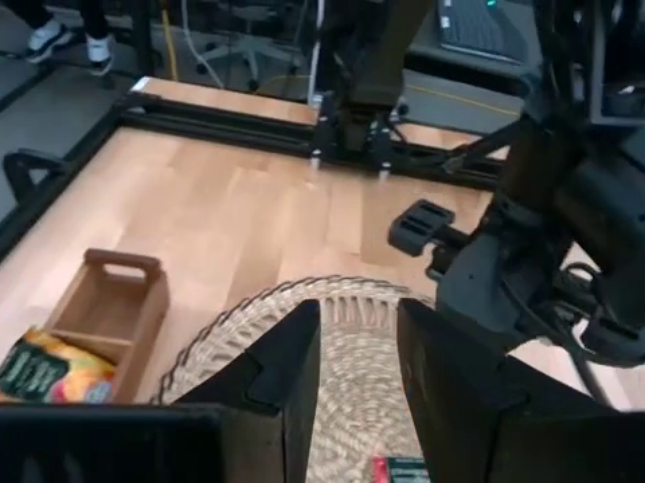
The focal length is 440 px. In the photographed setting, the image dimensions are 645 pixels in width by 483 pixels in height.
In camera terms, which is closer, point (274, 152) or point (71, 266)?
point (71, 266)

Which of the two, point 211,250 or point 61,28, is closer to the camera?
point 211,250

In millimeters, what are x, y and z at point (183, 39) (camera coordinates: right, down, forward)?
(-791, -1148, 2450)

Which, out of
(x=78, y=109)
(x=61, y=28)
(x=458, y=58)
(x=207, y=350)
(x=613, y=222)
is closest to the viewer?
(x=613, y=222)

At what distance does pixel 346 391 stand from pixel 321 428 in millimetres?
43

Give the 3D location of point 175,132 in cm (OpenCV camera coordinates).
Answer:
(-22.4, -16.6, 65.7)

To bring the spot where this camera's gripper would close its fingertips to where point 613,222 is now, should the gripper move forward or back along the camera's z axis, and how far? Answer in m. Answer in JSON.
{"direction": "forward", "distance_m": 0.092}

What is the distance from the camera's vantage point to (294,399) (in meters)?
0.070

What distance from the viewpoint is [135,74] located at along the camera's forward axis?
2.418m

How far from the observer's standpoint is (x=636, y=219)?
0.633 feet

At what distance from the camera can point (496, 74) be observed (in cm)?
91.2

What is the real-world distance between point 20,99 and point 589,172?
8.415 ft

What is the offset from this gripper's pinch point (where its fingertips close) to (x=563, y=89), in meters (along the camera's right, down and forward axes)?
(0.113, -0.096, 0.110)

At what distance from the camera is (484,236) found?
0.275 meters

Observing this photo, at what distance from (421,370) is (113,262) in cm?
37.6

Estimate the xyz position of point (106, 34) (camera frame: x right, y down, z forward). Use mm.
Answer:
(-1135, -1092, 2250)

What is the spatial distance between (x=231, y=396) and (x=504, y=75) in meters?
1.004

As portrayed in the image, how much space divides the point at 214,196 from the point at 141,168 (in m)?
0.114

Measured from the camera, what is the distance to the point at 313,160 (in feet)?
2.146

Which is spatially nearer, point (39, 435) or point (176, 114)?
point (39, 435)

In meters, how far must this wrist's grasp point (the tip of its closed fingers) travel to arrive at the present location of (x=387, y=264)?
0.427

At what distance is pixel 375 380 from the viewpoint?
1.351ft

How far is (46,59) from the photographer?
2367mm

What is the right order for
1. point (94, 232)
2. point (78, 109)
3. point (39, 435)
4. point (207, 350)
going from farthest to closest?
point (78, 109) → point (94, 232) → point (207, 350) → point (39, 435)

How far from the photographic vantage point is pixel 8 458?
0.034 meters

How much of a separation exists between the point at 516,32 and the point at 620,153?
1.025 meters

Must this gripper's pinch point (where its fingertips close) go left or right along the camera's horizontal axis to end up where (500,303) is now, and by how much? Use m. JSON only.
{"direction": "right", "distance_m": 0.098}
